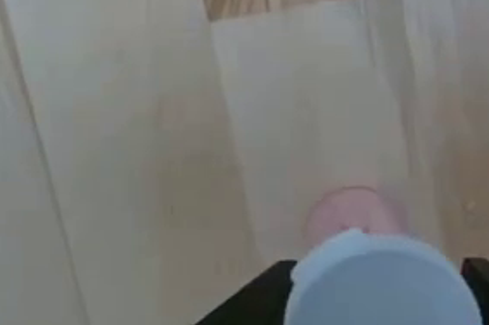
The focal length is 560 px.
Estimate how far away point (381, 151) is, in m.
0.13
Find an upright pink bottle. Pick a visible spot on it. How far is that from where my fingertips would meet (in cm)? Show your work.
Where the fingertips would meet: pixel (383, 282), depth ≈ 10.9 cm
Upright pink bottle: pixel (353, 211), depth ≈ 13.1 cm
Ahead = object depth - fingertip depth = 13.1 - 10.9 = 2.2 cm
Right of the fingertips ≈ -0.5 cm
Down from the fingertips ≈ -1.3 cm
Distance = √(ahead² + right² + down²) = √(2.2² + (-0.5)² + (-1.3)²) = 2.6 cm
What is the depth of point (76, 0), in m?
0.12
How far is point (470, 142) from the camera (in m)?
0.13
